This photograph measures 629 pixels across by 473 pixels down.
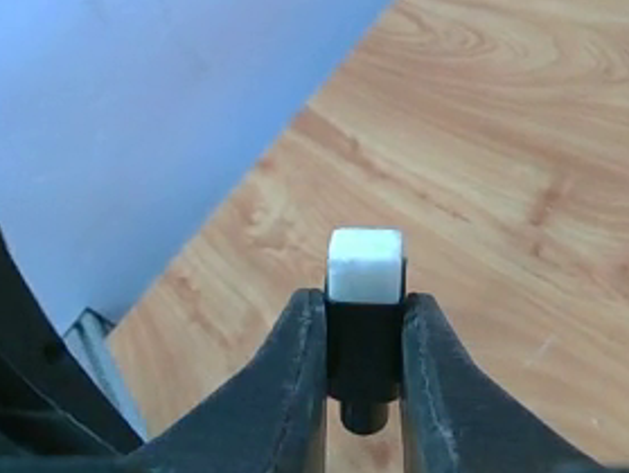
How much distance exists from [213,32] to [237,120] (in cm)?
8.4

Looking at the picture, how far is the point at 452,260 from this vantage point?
52.6cm

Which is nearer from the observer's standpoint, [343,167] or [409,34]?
[343,167]

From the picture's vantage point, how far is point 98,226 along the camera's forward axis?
794mm

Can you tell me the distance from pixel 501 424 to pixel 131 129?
717 millimetres

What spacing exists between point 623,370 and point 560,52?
0.248 metres

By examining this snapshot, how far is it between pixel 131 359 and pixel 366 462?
0.970ft

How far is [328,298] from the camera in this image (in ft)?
0.453

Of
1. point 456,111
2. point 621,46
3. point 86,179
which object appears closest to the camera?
point 621,46

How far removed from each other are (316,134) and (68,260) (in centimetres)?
25.3

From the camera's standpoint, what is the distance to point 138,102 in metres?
0.769

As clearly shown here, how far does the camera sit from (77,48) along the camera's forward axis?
0.733 m

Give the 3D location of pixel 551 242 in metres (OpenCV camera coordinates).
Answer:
(0.131, 0.003, 0.479)

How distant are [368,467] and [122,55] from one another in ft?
1.420

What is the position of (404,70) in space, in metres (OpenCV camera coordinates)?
(0.072, -0.131, 0.687)

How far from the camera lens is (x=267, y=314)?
62.6 cm

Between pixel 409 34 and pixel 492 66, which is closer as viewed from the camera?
pixel 492 66

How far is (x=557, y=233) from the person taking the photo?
1.576 feet

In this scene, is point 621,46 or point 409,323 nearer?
point 409,323

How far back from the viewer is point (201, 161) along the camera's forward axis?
0.812 m

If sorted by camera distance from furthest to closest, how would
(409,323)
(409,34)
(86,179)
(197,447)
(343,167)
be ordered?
(86,179), (409,34), (343,167), (409,323), (197,447)

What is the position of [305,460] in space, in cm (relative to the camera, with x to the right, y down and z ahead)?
(-0.1, 2.1, 8.5)

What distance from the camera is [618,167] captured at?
0.475 m
